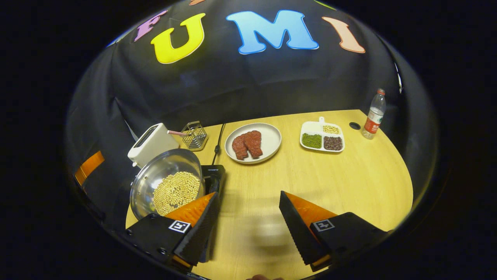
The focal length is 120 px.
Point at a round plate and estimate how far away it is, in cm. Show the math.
Position in the image: (270, 132)
Edges: (225, 150), (281, 136)
Span in the image = √((281 - 225)² + (150 - 136)²) = 58 px
True span ≈ 21.1 cm
Depth = focal length · true span / span in the image = 120 · 21.1 / 58 = 43.7 cm
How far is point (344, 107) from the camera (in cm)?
51.0
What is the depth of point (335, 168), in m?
0.297
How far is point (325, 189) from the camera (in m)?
0.262
